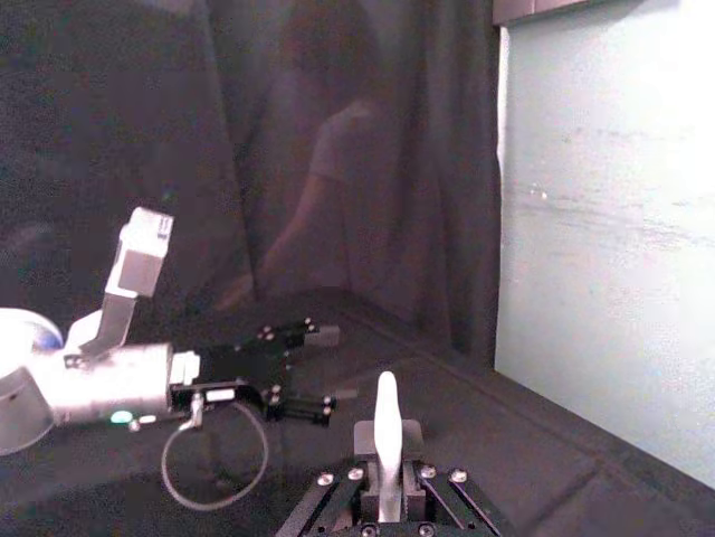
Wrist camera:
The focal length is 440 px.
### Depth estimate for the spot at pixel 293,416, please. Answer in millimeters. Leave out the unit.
360

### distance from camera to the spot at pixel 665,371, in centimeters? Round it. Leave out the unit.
69

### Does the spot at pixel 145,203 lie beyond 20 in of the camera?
Yes

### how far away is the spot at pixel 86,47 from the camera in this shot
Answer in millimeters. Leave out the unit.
632

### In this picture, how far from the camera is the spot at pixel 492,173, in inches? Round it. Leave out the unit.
34

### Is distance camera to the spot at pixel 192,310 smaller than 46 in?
Yes

